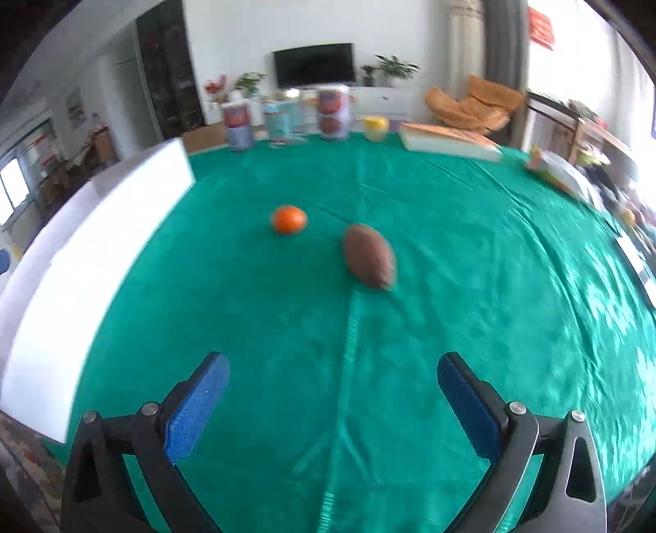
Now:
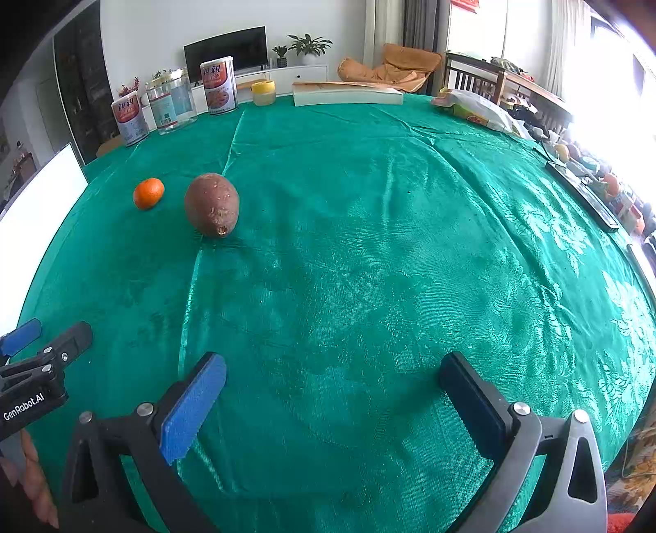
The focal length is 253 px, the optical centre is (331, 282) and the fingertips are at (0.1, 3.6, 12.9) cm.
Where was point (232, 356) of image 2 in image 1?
[390, 385]
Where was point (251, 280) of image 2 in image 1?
[402, 328]
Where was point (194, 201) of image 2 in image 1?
[361, 253]
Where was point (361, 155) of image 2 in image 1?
[474, 224]
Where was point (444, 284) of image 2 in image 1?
[527, 351]
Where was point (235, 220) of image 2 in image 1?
[393, 277]
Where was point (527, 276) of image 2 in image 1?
[580, 350]
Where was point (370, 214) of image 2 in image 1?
[485, 287]
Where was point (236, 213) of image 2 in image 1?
[393, 271]
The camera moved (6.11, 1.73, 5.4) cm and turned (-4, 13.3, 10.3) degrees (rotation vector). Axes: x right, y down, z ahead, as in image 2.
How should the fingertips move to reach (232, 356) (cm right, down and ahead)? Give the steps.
Match in image 1: (390, 385)
Lens distortion: too large to triangulate
Depth ~ 11.4 cm
Right of the camera ~ -4.9 cm
Down from the camera ~ 3.7 cm
Offset = (right, down, depth) - fingertips = (-4.9, 3.7, 11.4) - (0.1, 3.6, 12.9) = (-5.0, 0.1, -1.5) cm
Is that point where the fingertips would close? no
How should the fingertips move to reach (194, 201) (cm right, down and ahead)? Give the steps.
Match in image 1: (361, 253)
Lens distortion: too large to triangulate
Depth ~ 14.3 cm
Right of the camera ~ -9.0 cm
Down from the camera ~ -5.3 cm
Offset = (right, down, depth) - fingertips = (-9.0, -5.3, 14.3) - (0.1, 3.6, 12.9) = (-9.1, -8.9, 1.4) cm
Is that point where the fingertips would close? no
